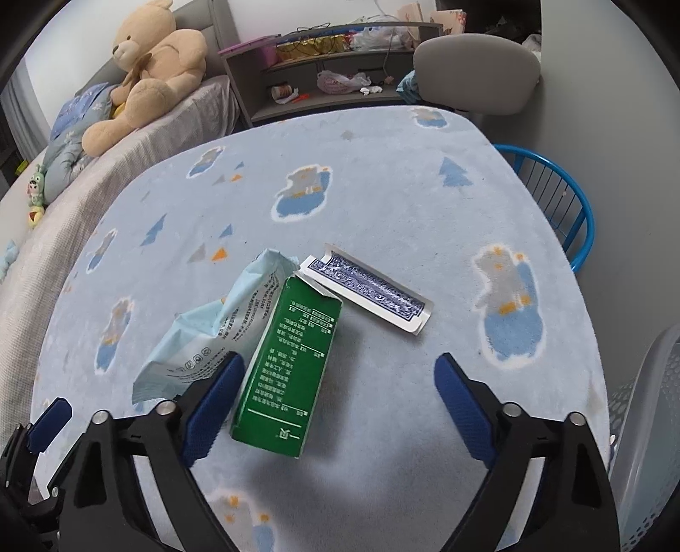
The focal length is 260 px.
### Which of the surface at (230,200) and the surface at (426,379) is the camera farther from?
The surface at (230,200).

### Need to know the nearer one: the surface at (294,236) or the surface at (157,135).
The surface at (294,236).

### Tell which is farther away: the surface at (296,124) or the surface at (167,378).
The surface at (296,124).

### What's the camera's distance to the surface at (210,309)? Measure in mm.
About 109 mm.

